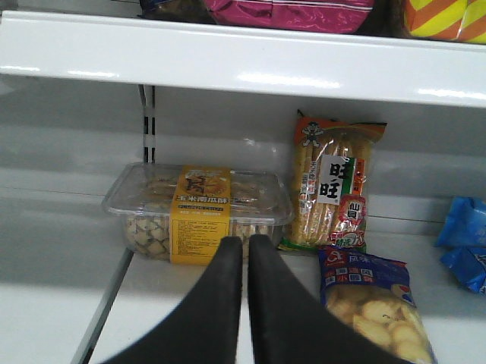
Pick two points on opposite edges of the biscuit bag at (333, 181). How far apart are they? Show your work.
Physical size ≈ 18.0 cm
Endpoints: (325, 244), (341, 121)
Apparent size = √((341 − 325)² + (244 − 121)²) = 124 px
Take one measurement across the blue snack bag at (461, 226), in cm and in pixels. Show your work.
Physical size ≈ 7.1 cm
Endpoints: (461, 197), (461, 246)
Apparent size = 246 − 197 = 49 px
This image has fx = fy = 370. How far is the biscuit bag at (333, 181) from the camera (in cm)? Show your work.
Distance = focal length × physical size / apparent size = 370 × 18.0 / 124 = 53.7 cm
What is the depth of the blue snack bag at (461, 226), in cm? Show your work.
Distance = focal length × physical size / apparent size = 370 × 7.1 / 49 = 53.6 cm
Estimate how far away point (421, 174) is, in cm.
60.2
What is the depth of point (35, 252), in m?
0.505
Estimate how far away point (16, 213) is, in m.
0.587
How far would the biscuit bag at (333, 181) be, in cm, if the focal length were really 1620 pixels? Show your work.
Distance = focal length × physical size / apparent size = 1620 × 18.0 / 124 = 235.2 cm
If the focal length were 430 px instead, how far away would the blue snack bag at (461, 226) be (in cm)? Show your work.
Distance = focal length × physical size / apparent size = 430 × 7.1 / 49 = 62.3 cm
